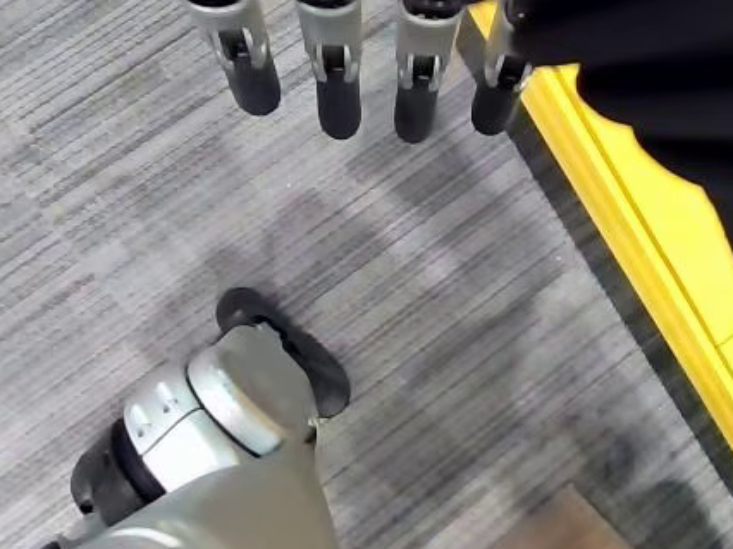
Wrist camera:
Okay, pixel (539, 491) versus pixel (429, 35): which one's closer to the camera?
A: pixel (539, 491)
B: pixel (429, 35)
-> B
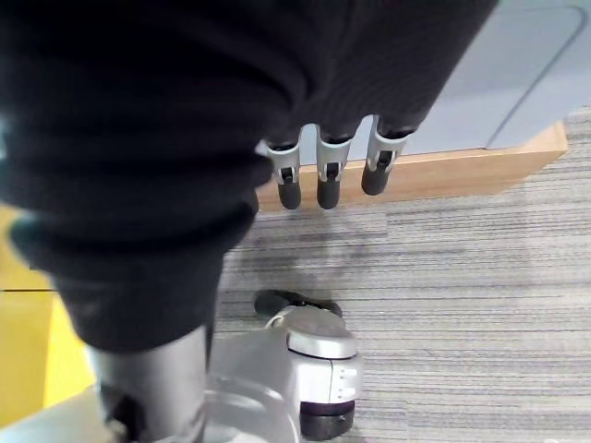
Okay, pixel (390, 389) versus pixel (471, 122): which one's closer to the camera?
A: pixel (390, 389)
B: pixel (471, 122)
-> B
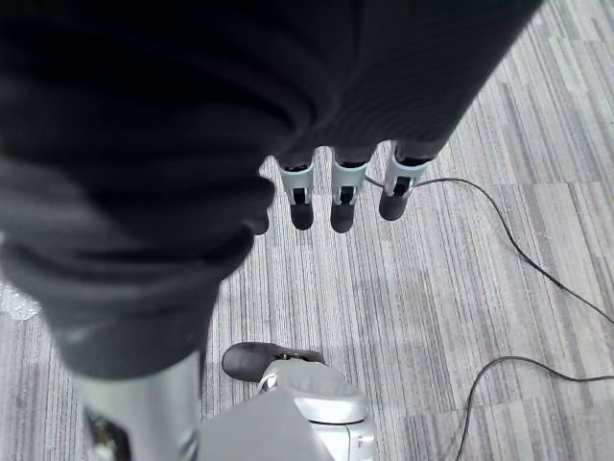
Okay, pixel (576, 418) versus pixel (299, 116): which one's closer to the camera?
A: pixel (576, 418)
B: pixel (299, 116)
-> B
